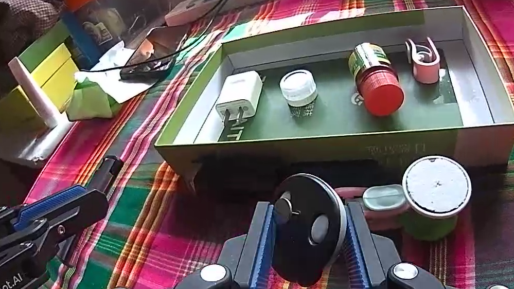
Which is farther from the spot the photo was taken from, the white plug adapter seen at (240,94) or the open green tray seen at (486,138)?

white plug adapter

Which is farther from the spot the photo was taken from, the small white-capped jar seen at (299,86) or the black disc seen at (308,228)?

small white-capped jar

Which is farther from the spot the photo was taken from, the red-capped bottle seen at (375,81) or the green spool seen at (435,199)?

red-capped bottle

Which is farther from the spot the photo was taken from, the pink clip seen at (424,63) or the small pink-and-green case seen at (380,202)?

pink clip

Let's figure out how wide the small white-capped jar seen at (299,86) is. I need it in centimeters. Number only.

2.7

